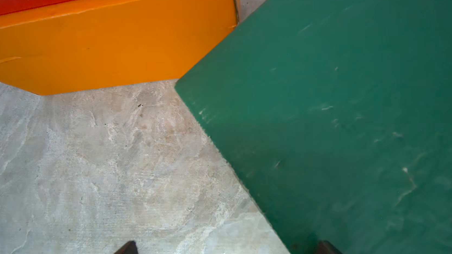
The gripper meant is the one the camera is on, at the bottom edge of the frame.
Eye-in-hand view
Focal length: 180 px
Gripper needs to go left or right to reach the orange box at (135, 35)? left
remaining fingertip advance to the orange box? 13.5 cm
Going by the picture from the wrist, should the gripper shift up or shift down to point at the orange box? up
